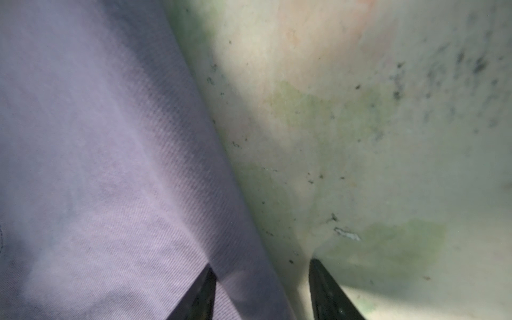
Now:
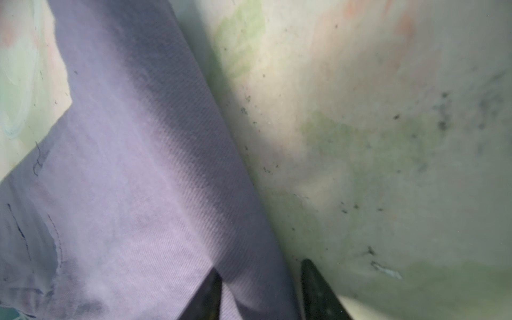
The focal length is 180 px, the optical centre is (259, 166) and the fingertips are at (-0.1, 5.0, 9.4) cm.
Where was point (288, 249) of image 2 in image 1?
[259, 222]
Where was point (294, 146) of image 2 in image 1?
[262, 118]
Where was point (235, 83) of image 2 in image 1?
[199, 50]
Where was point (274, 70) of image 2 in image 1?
[240, 36]
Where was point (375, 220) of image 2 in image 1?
[338, 188]
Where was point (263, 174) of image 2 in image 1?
[232, 149]
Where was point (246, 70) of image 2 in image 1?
[211, 36]
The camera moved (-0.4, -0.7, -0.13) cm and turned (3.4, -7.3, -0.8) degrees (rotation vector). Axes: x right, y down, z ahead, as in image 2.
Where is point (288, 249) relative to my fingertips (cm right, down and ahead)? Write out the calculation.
Same point in image 1: (259, 222)
Lens distortion: small, but non-square pixels can throw off triangulation
Estimated depth ≈ 9.7 cm
Right of the camera ≈ 1.5 cm
Down from the camera ≈ 4.1 cm
Offset = (right, down, depth) − fingertips = (1.5, 4.1, 9.7) − (-0.1, 5.0, 9.4) = (1.6, -0.9, 0.3) cm
Between the fingers? maybe
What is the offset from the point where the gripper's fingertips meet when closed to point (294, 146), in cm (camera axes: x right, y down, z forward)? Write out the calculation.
Same point in image 1: (262, 118)
Lens distortion: small
Corrected for the turn = (262, 118) rotated by (-3.4, 7.3, 0.8) degrees = (286, 129)
Shift in y = 129 − 146 = -17 px
Pixels from centre = 129 − 166 = -37 px
Depth = (focal length × move down − pixels from centre × move ahead) ÷ shift = (180 × (-0.7) − (-37) × (-0.13)) ÷ (-17) = (-126 − 4.81) ÷ (-17) = -130.81 ÷ (-17) = 7.7 cm
Right of the camera = (x − centre x) × depth ÷ focal length = (294 − 259) × 7.7 ÷ 180 = 1.5 cm
Down from the camera = (y − centre y) × depth ÷ focal length = (146 − 166) × 7.7 ÷ 180 = -0.9 cm
Offset = (right, down, depth) − fingertips = (1.5, -0.9, 7.7) − (-0.1, 5.0, 9.4) = (1.6, -5.9, -1.7) cm
Between the fingers? no
